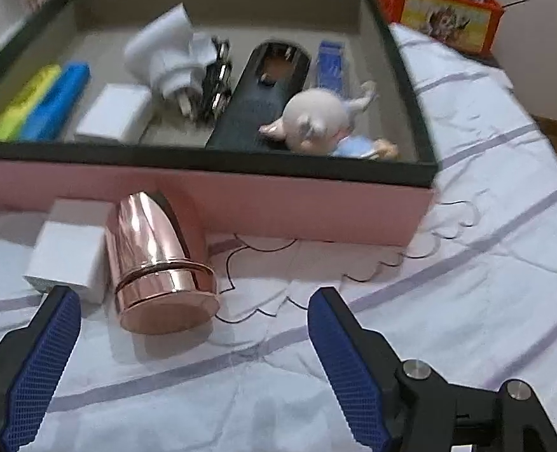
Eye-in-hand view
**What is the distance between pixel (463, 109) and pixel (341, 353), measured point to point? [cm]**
24.7 cm

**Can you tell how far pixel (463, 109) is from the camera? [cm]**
27.1 cm

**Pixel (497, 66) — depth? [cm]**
89.8 cm

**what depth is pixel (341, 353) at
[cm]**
9.7 cm

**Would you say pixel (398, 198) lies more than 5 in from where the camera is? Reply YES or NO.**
YES

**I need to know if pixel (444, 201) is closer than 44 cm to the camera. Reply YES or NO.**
YES

